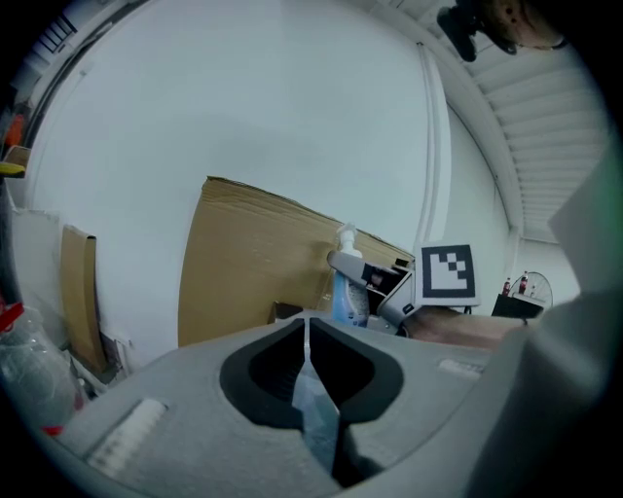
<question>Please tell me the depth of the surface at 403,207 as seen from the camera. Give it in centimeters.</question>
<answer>Approximately 38.5 centimetres.</answer>
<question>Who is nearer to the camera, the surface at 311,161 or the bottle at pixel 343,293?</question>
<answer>The bottle at pixel 343,293.</answer>
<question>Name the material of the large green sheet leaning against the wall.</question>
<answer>It's cardboard, but it's brown, not green.</answer>
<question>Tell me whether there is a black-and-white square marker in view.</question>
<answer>Yes, there is one.</answer>
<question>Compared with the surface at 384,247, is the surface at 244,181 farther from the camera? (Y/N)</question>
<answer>N.</answer>
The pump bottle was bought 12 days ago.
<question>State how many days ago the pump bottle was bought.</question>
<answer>12 days ago</answer>
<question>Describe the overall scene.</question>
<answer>A wide fisheye view shows a gripper in the foreground, with a pump bottle and a device bearing a square marker just beyond it. A large sheet of brown cardboard leans against a plain white wall. Assorted items sit along the left edge, and a ribbed pale surface is at the upper right.</answer>
